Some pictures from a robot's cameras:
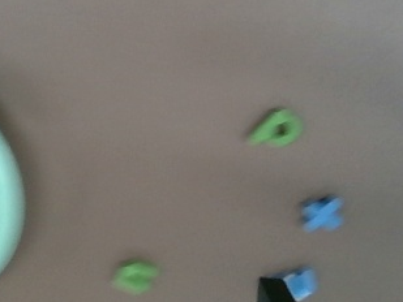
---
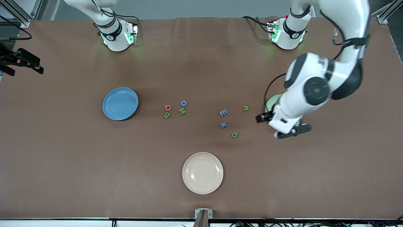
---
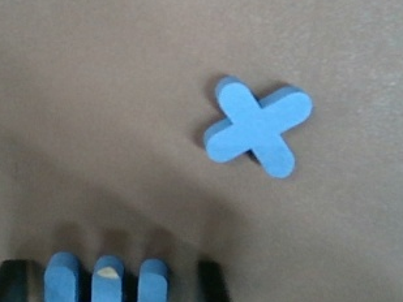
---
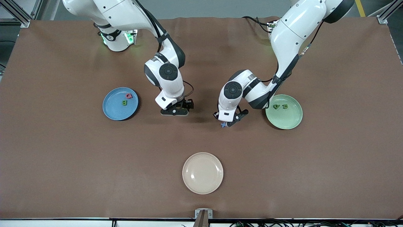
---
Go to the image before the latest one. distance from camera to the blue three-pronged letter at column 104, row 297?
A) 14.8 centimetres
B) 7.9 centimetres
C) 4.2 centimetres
A

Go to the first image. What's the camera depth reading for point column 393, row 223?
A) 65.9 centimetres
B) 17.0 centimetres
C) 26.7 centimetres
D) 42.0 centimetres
D

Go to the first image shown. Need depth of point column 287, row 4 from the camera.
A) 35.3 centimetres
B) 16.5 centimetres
A

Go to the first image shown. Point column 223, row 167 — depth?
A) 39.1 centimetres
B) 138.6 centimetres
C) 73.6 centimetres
A

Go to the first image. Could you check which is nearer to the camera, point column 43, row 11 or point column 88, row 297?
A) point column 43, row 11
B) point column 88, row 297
A

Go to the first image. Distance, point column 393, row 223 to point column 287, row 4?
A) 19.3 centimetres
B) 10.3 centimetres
A

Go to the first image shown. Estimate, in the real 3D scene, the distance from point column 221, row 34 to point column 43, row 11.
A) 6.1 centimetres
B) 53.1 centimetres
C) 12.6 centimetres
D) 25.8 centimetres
C

